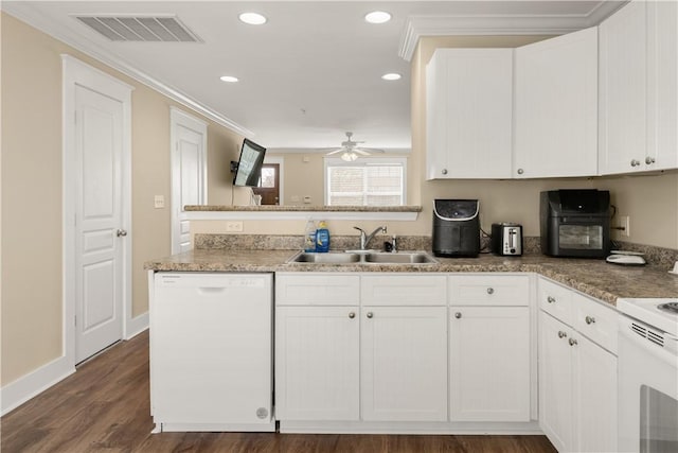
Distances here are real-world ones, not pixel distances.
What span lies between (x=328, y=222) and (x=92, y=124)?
197cm

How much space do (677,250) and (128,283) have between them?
12.6 feet

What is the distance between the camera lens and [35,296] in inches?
104

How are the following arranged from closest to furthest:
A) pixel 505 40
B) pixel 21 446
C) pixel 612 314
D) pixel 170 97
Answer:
pixel 612 314
pixel 21 446
pixel 505 40
pixel 170 97

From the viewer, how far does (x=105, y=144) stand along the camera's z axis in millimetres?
3328

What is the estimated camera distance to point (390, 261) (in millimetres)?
2652

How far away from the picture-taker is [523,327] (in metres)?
2.08

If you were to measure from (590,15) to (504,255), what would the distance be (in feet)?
4.96

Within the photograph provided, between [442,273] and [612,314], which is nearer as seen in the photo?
[612,314]

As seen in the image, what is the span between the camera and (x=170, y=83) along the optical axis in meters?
4.02

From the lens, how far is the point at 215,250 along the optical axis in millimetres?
2672

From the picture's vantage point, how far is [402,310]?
2.09 m

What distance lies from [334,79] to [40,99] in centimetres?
226

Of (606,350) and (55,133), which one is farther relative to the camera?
(55,133)

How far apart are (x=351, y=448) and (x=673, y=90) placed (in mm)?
2066

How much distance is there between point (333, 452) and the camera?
1994 millimetres

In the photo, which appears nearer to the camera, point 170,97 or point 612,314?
point 612,314

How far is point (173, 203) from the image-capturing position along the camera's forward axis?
4477mm

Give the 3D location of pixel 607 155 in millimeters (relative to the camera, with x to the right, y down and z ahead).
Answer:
(1346, -356, 2104)

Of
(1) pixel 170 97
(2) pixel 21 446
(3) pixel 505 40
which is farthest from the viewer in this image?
(1) pixel 170 97

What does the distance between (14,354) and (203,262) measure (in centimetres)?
139

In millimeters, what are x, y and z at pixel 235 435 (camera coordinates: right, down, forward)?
(-528, 1066, 2145)

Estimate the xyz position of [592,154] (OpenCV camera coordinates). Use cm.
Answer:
(132, -38, 219)
